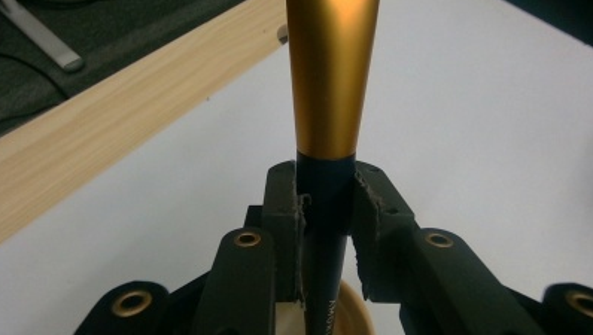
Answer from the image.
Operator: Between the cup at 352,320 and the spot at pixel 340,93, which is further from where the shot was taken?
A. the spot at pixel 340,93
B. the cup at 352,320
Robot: B
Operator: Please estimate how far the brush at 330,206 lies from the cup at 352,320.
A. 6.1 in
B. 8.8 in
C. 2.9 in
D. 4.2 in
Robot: C
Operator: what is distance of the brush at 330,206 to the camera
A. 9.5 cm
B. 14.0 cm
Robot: A
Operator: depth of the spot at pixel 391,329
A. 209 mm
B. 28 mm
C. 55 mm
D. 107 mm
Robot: A
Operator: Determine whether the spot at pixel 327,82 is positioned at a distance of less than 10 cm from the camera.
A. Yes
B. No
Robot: A
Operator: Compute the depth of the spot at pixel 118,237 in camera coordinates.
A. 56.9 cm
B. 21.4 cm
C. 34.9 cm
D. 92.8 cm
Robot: B
